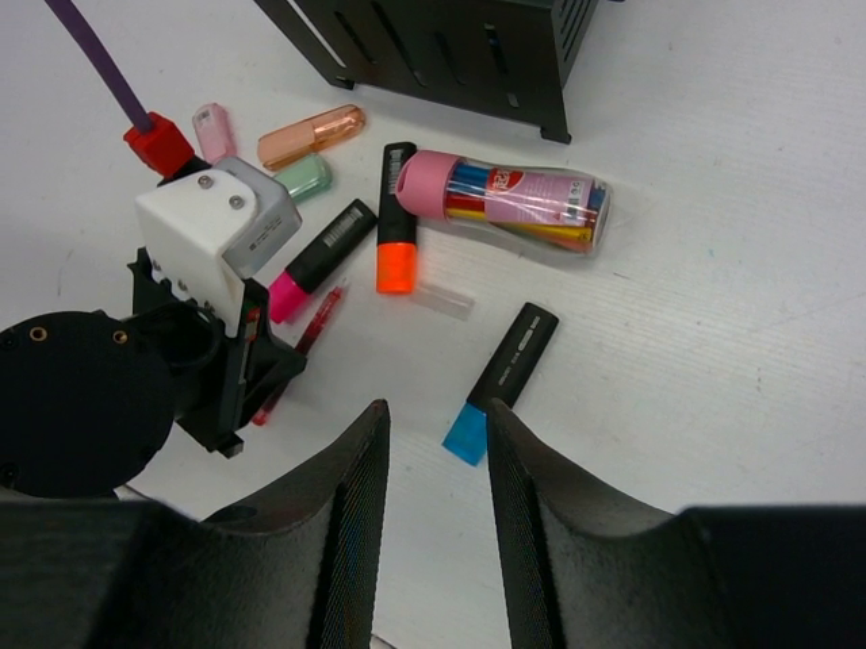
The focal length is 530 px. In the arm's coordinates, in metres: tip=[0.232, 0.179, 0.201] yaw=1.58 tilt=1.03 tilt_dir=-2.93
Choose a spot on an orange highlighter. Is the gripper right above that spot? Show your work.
Orange highlighter: at (398, 226)
Spot straight below the gripper: (537, 396)
Offset right in the image ≈ -0.086 m
Offset up in the image ≈ 0.111 m
Image right, in the arm's axes = (cos(yaw), sin(yaw)) = (cos(1.58), sin(1.58)) = (-0.009, 1.000)
Image up, in the arm's axes = (-sin(yaw), cos(yaw)) = (-1.000, -0.009)
Move = offset right × image right + offset up × image up = -0.086 × (-0.009, 1.000) + 0.111 × (-1.000, -0.009) = (-0.110, -0.087) m
Goal = tip + move = (0.232, 0.179) + (-0.110, -0.087) = (0.122, 0.092) m
Length of the move = √((-0.110)² + (-0.087)²) = 0.140 m
Lined up (within 0.02 m)? 0.140 ≥ 0.02, so no
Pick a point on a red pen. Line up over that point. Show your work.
Red pen: at (314, 330)
Spot straight below the gripper: (537, 396)
Offset right in the image ≈ -0.154 m
Offset up in the image ≈ 0.045 m
Image right, in the arm's axes = (cos(yaw), sin(yaw)) = (cos(1.58), sin(1.58)) = (-0.009, 1.000)
Image up, in the arm's axes = (-sin(yaw), cos(yaw)) = (-1.000, -0.009)
Move = offset right × image right + offset up × image up = -0.154 × (-0.009, 1.000) + 0.045 × (-1.000, -0.009) = (-0.044, -0.154) m
Goal = tip + move = (0.232, 0.179) + (-0.044, -0.154) = (0.188, 0.025) m
Length of the move = √((-0.044)² + (-0.154)²) = 0.160 m
Lined up before the move (within 0.02 m)? 0.160 ≥ 0.02, so no
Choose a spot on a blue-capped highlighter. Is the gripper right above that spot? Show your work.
Blue-capped highlighter: at (512, 364)
Spot straight below the gripper: (537, 396)
Offset right in the image ≈ -0.013 m
Offset up in the image ≈ 0.019 m
Image right, in the arm's axes = (cos(yaw), sin(yaw)) = (cos(1.58), sin(1.58)) = (-0.009, 1.000)
Image up, in the arm's axes = (-sin(yaw), cos(yaw)) = (-1.000, -0.009)
Move = offset right × image right + offset up × image up = -0.013 × (-0.009, 1.000) + 0.019 × (-1.000, -0.009) = (-0.019, -0.013) m
Goal = tip + move = (0.232, 0.179) + (-0.019, -0.013) = (0.213, 0.166) m
Length of the move = √((-0.019)² + (-0.013)²) = 0.023 m
Lined up (within 0.02 m)? 0.023 ≥ 0.02, so no
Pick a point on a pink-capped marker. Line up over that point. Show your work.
Pink-capped marker: at (211, 127)
Spot straight below the gripper: (537, 396)
Offset right in the image ≈ -0.244 m
Offset up in the image ≈ 0.205 m
Image right, in the arm's axes = (cos(yaw), sin(yaw)) = (cos(1.58), sin(1.58)) = (-0.009, 1.000)
Image up, in the arm's axes = (-sin(yaw), cos(yaw)) = (-1.000, -0.009)
Move = offset right × image right + offset up × image up = -0.244 × (-0.009, 1.000) + 0.205 × (-1.000, -0.009) = (-0.203, -0.246) m
Goal = tip + move = (0.232, 0.179) + (-0.203, -0.246) = (0.029, -0.067) m
Length of the move = √((-0.203)² + (-0.246)²) = 0.319 m
Lined up before the move (within 0.02 m)? 0.319 ≥ 0.02, so no
